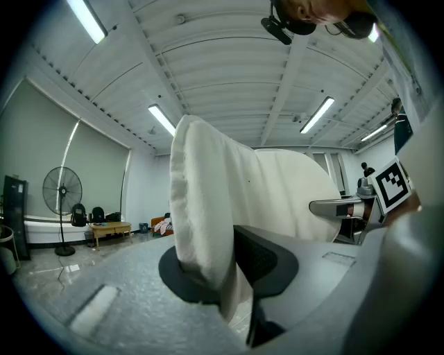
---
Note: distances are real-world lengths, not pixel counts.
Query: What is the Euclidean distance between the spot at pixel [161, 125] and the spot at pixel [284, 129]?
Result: About 3.29 metres apart.
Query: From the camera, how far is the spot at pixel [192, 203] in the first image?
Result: It's roughly 0.08 metres from the lens.
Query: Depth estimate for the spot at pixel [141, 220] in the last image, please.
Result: It's 2.69 metres away.
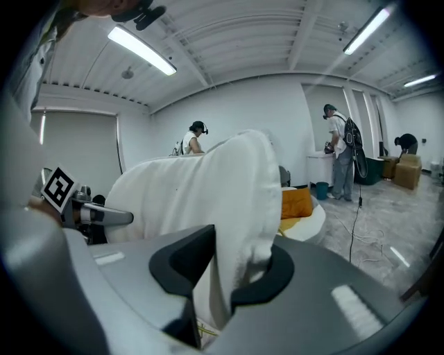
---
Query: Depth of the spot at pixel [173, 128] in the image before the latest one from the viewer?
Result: 1.95 metres.
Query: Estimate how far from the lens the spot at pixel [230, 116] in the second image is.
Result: I'd estimate 2.15 metres.
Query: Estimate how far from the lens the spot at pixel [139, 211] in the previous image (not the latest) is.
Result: The spot at pixel [139, 211] in the previous image (not the latest) sits about 2.70 metres away.
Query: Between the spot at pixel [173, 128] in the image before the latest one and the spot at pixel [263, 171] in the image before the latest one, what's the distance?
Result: Roughly 2.29 metres.
